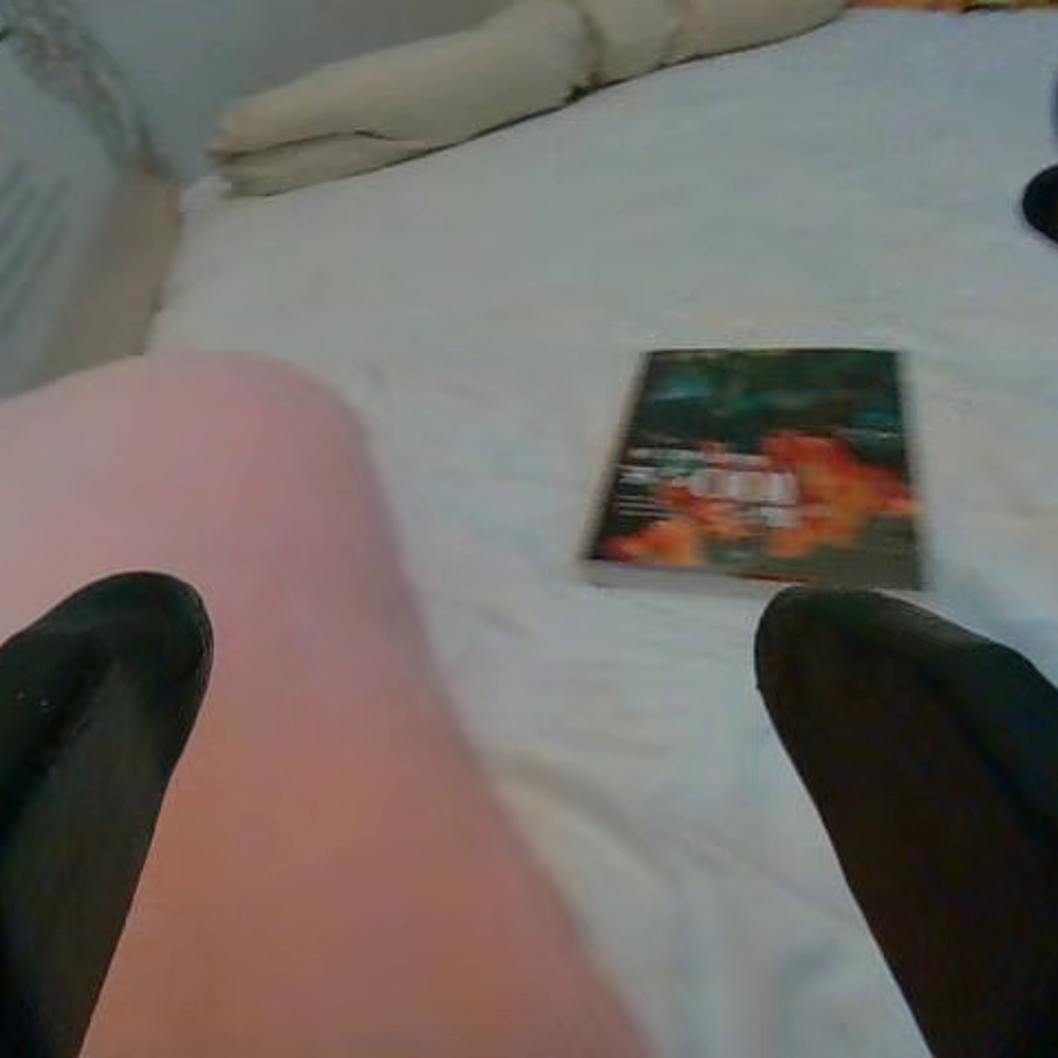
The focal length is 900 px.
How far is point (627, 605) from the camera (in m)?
0.411
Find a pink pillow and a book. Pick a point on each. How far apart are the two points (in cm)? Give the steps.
Pink pillow: at (342, 898), depth: about 21.5 cm
Book: at (763, 461), depth: about 46.1 cm
Offset across the image: about 23.1 cm
Depth offset = 46.1 - 21.5 = 24.6 cm
Straight-line distance = sqrt(offset across the image^2 + depth offset^2) = sqrt(23.1^2 + 24.6^2) = 33.7 cm
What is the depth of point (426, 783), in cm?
24.8
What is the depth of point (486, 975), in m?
0.218
